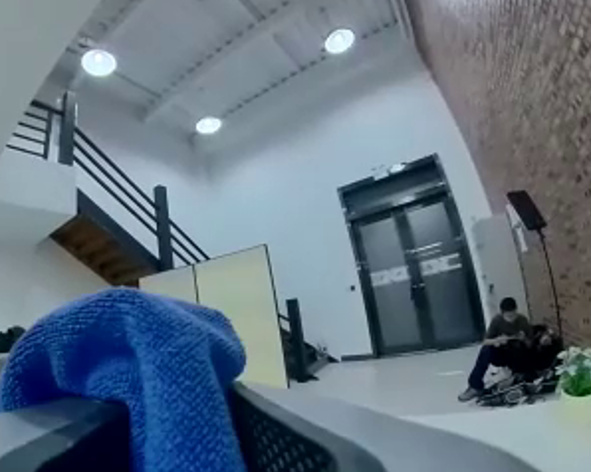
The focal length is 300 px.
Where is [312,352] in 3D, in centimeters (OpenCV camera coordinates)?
(37.2, 209.1, 541.9)

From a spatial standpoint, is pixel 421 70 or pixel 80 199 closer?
pixel 80 199

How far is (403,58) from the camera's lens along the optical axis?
18.783 feet

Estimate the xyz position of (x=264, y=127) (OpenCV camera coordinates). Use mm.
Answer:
(-617, -2468, 6693)

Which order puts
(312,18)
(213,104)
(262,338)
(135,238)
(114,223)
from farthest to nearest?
(213,104), (312,18), (135,238), (114,223), (262,338)

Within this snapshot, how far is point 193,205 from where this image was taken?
21.460 feet

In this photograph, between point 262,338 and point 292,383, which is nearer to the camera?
point 262,338

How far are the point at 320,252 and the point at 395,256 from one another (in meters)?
1.376

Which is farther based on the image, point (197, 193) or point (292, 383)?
point (197, 193)

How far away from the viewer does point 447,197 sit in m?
5.321

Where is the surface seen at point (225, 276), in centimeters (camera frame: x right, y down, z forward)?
(-69.8, 41.7, 297.8)

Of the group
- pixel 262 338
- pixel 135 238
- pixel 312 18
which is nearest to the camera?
pixel 262 338

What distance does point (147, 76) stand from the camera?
5026 mm

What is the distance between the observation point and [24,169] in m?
2.199

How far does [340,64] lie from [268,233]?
12.679 ft

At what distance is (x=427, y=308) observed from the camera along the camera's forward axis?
5264 millimetres

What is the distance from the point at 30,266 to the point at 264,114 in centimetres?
569.3

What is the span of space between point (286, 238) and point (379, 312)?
2257 mm

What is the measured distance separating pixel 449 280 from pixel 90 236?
570.1 cm

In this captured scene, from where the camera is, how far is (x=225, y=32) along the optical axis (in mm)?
4788

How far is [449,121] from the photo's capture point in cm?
533.2

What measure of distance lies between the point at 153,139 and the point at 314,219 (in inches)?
152.29

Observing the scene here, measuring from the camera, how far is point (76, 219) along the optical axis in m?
3.102
